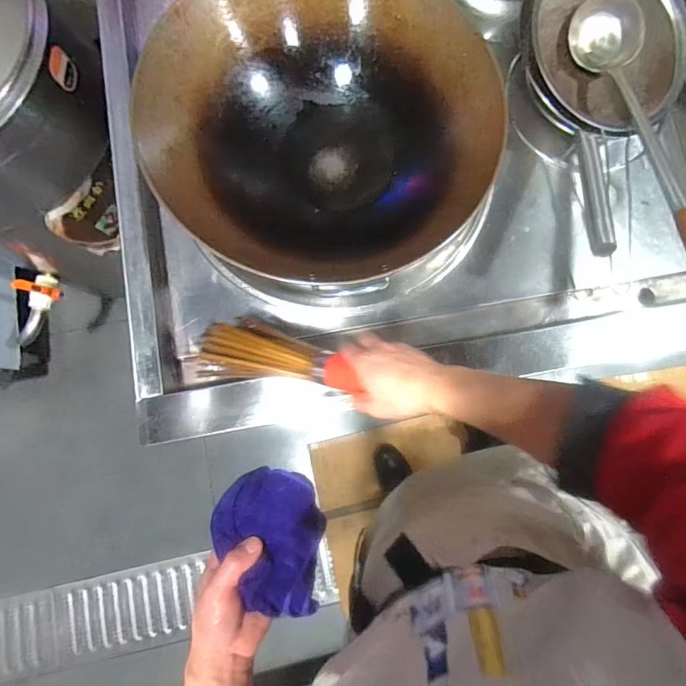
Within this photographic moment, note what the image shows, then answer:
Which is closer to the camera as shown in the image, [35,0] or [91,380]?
[35,0]

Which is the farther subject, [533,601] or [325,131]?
[325,131]

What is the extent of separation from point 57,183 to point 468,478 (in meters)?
0.99

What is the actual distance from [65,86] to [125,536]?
1.30 meters

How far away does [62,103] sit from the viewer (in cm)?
83.0

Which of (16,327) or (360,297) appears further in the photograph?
(16,327)

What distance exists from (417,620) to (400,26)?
2.523 ft

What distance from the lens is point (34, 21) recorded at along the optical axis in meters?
0.76

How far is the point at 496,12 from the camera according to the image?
2.362 feet

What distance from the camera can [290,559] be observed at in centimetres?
41.4

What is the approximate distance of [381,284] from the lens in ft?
1.69

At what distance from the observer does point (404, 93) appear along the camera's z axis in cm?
65.4

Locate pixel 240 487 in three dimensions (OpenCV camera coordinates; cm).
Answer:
(-10.5, 15.6, 45.3)

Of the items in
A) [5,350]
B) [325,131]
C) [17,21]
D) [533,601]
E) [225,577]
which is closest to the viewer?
[533,601]

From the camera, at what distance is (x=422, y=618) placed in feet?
0.92

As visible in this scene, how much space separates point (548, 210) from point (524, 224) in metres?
0.05

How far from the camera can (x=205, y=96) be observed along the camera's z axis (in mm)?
635

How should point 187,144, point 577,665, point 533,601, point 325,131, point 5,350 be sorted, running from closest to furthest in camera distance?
1. point 577,665
2. point 533,601
3. point 187,144
4. point 325,131
5. point 5,350

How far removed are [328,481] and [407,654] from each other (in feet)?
3.79

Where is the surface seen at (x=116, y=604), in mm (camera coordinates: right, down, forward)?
(-703, 834, 1384)

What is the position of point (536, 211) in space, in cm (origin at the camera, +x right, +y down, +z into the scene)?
(34.4, -23.0, 67.7)

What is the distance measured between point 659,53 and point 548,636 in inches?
34.42

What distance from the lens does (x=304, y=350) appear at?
54.3 cm
